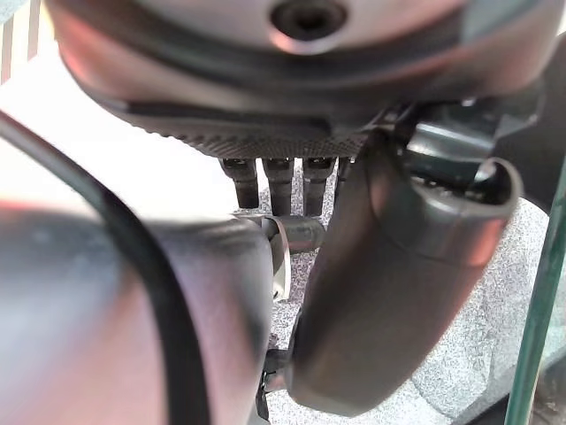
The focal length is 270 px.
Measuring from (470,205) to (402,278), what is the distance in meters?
0.022

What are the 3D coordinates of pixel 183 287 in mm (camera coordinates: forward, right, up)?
(90, -39, -22)

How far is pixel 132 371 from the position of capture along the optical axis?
67 millimetres

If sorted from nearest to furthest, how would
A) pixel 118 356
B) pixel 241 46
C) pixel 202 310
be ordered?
pixel 241 46 < pixel 118 356 < pixel 202 310

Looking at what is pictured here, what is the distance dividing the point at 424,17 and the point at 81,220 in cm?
9.2

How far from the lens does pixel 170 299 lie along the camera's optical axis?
84mm

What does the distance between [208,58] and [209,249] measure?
0.262 feet

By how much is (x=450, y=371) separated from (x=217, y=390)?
0.706m

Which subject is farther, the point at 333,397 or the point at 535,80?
the point at 333,397

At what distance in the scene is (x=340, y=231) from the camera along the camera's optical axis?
0.228 feet

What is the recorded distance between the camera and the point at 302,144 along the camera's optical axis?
7.6cm

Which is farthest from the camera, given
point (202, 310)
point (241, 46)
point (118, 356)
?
point (202, 310)

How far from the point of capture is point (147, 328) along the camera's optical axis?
2.94 inches

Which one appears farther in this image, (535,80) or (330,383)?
(330,383)

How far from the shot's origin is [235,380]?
10.1 centimetres

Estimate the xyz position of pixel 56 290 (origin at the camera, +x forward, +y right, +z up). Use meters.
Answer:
(0.061, -0.056, -0.016)

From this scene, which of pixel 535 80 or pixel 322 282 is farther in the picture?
pixel 322 282

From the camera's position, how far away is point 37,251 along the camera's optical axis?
0.202 ft

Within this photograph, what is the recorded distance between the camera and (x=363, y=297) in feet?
0.221

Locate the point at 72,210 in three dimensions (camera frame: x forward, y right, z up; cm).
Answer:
(7.3, -6.2, 0.3)

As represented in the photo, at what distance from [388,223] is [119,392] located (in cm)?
7.5

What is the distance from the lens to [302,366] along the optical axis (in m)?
0.086

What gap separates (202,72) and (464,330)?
0.752m
